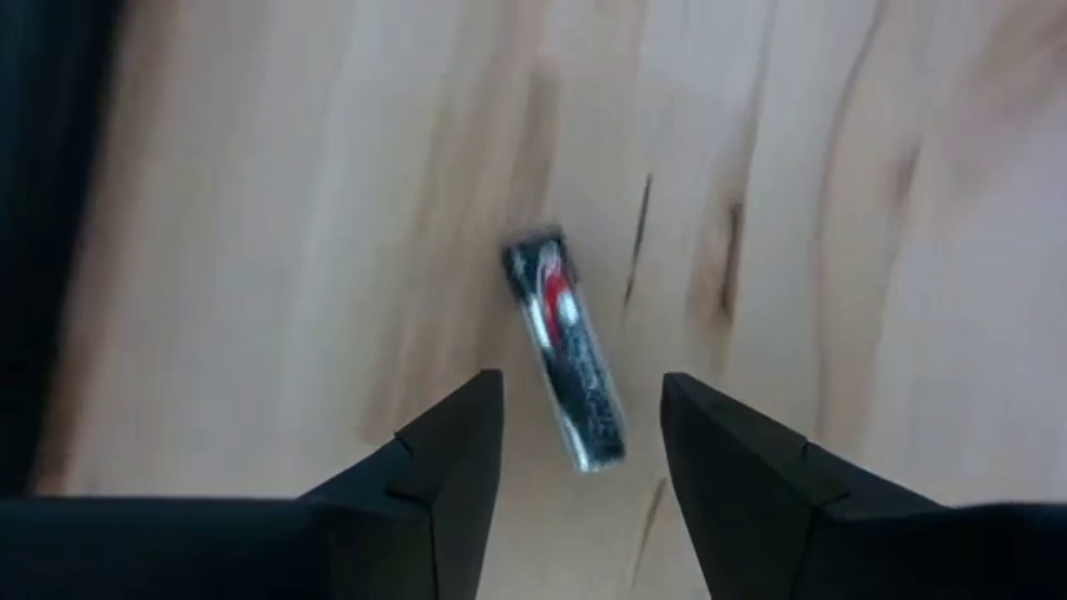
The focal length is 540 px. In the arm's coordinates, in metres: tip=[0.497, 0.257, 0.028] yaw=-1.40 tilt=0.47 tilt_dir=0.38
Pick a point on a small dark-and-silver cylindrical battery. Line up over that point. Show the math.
Small dark-and-silver cylindrical battery: at (567, 372)
Going straight down, the gripper lands at: (588, 399)
Offset right in the picture ≈ -0.004 m
Offset up in the picture ≈ 0.005 m
Picture right, in the arm's axes = (cos(yaw), sin(yaw)) = (cos(-1.40), sin(-1.40)) = (0.170, -0.985)
Picture up, in the arm's axes = (-sin(yaw), cos(yaw)) = (0.985, 0.170)
Move = offset right · picture right + offset up · picture up = -0.004 · (0.170, -0.985) + 0.005 · (0.985, 0.170) = (0.004, 0.005) m
Goal = tip + move = (0.497, 0.257) + (0.004, 0.005) = (0.501, 0.262) m
Distance to move = √(0.004² + 0.005²) = 0.006 m
Already lined up (within 0.02 m)? 0.006 < 0.02, so yes
